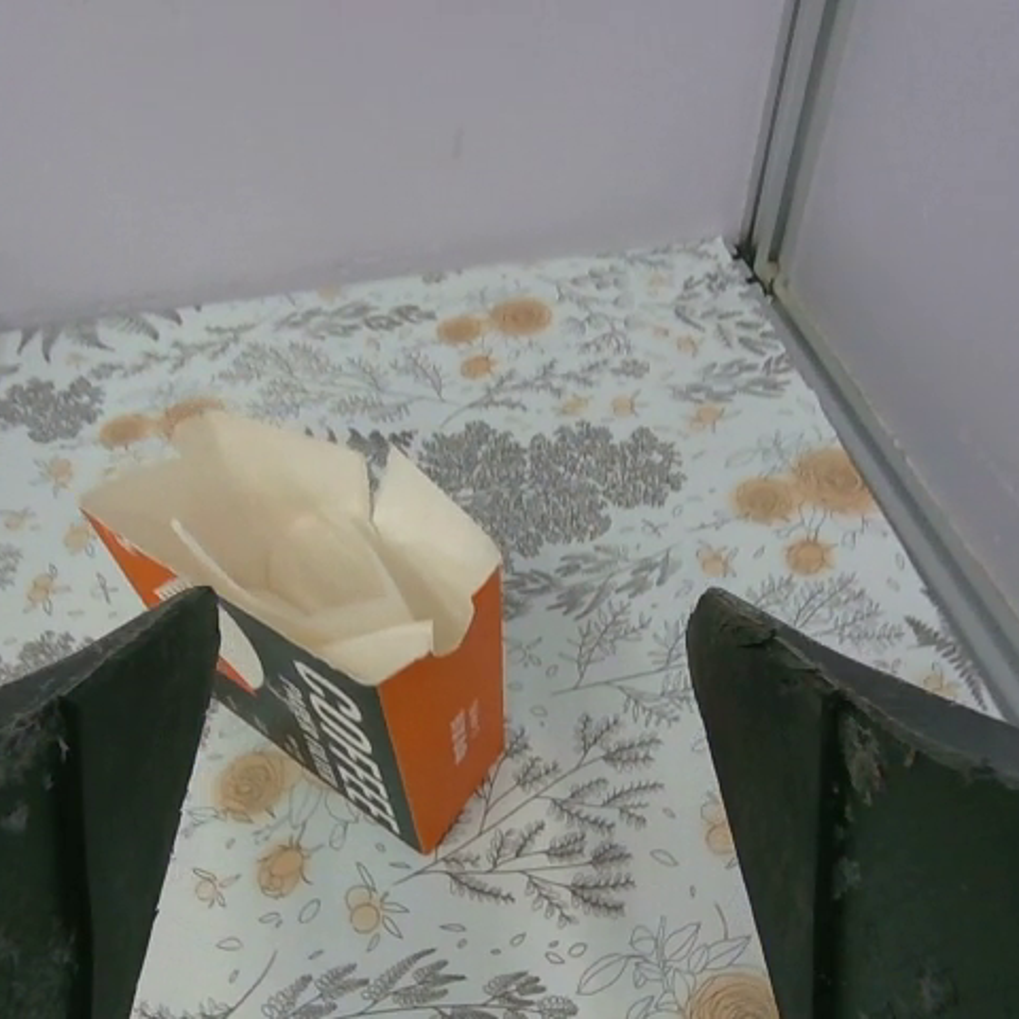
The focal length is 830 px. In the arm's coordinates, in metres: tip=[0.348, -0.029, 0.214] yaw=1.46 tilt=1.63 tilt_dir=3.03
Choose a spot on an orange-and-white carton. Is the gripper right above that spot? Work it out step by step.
Orange-and-white carton: pixel (359, 599)
Spot straight below the gripper: (497, 944)
Error right in the picture ~ -0.039 m
Error up in the picture ~ 0.083 m
Picture right, in the arm's axes = (cos(yaw), sin(yaw)) = (cos(1.46), sin(1.46)) = (0.111, 0.994)
Picture up, in the arm's axes = (-sin(yaw), cos(yaw)) = (-0.994, 0.111)
Move = error right * picture right + error up * picture up = -0.039 * (0.111, 0.994) + 0.083 * (-0.994, 0.111) = (-0.087, -0.030) m
Goal = tip + move = (0.348, -0.029) + (-0.087, -0.030) = (0.261, -0.059) m
Distance to move = sqrt((-0.087)**2 + (-0.030)**2) = 0.092 m
Lined up (within 0.02 m)? 0.092 >= 0.02, so no
